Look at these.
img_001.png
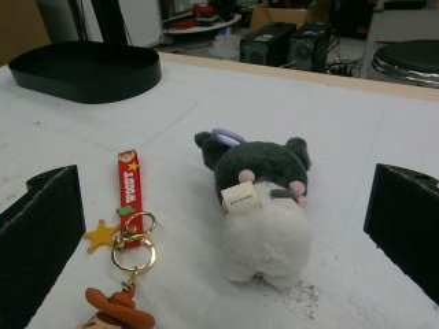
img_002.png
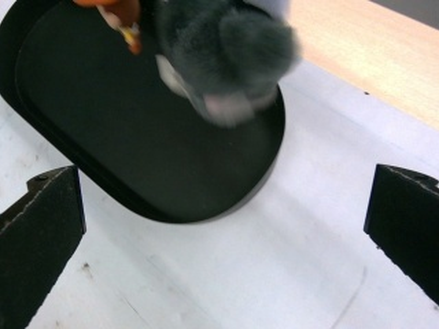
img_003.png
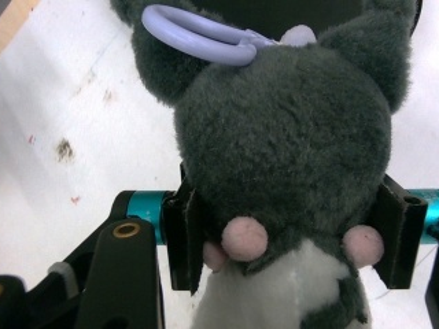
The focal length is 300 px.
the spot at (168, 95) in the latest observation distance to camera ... 7 centimeters
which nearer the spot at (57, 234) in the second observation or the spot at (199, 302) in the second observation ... the spot at (57, 234) in the second observation
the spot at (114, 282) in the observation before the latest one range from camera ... 23 centimeters
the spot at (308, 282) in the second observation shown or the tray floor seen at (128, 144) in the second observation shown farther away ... the tray floor seen at (128, 144) in the second observation shown
